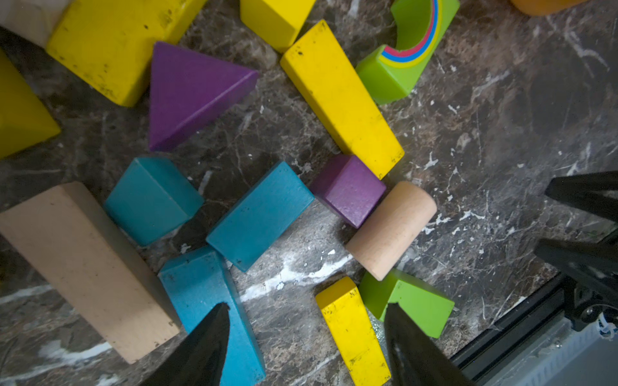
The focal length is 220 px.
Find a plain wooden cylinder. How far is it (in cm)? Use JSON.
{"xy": [391, 228], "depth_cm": 13.5}
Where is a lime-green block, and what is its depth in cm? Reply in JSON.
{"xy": [426, 304], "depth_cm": 15.2}
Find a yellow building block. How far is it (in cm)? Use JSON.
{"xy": [340, 302], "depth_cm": 14.8}
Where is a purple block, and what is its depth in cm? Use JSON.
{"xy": [346, 187], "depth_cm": 11.9}
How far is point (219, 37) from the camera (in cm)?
11.6
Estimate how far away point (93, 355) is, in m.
0.12
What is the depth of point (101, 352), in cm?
12.3
